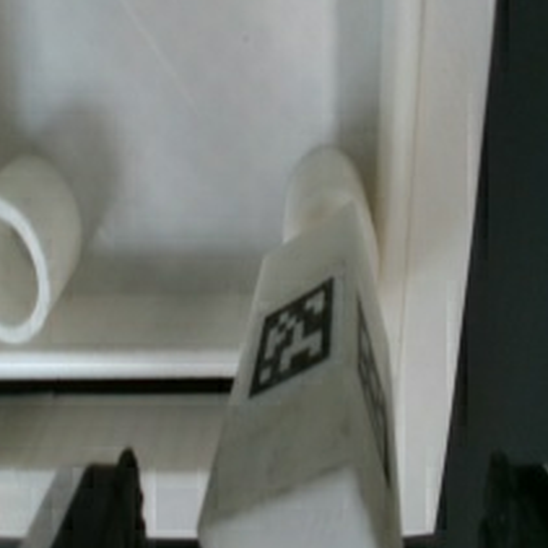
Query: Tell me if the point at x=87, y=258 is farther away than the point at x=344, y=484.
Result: Yes.
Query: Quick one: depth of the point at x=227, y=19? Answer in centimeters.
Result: 14.8cm.
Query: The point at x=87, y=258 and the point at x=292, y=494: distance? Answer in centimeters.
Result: 13.3cm.
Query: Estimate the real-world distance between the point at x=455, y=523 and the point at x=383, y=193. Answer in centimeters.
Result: 11.8cm.
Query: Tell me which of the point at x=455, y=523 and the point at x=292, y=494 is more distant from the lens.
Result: The point at x=455, y=523.
